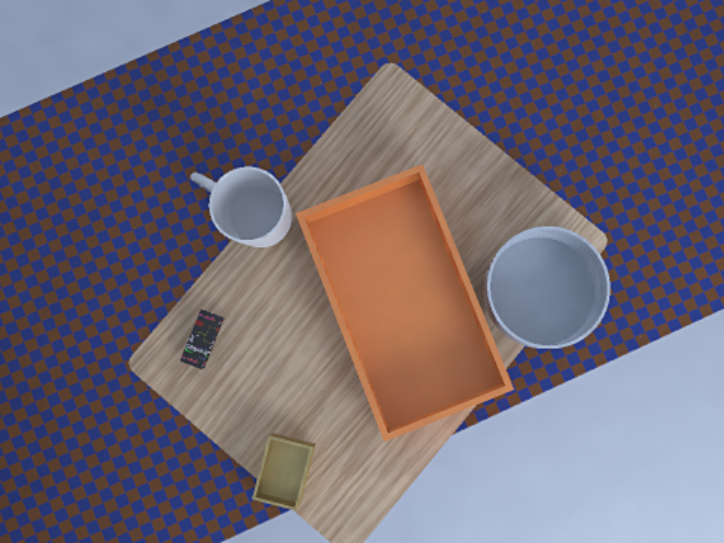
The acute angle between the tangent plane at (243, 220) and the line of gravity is 90 deg.
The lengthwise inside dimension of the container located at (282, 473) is 7 cm.
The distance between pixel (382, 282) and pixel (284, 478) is 25 cm.
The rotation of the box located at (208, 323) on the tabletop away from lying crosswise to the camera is 69 deg.
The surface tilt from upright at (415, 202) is 89 deg.
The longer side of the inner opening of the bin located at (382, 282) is 26 cm.
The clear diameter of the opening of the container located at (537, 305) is 13 cm.
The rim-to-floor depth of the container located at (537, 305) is 6 cm.
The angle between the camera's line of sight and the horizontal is 84 deg.
